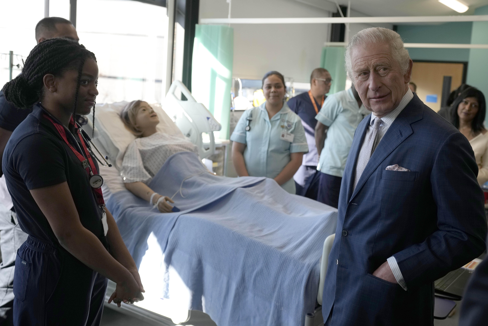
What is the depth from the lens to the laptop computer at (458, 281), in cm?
194.9
